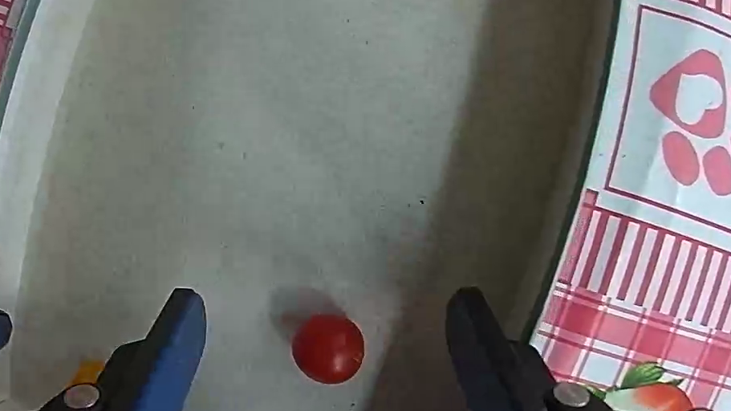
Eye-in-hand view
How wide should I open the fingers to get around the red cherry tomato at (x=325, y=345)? Approximately 2.2 cm.
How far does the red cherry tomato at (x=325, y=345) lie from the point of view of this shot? Estimated at 14.0 cm.
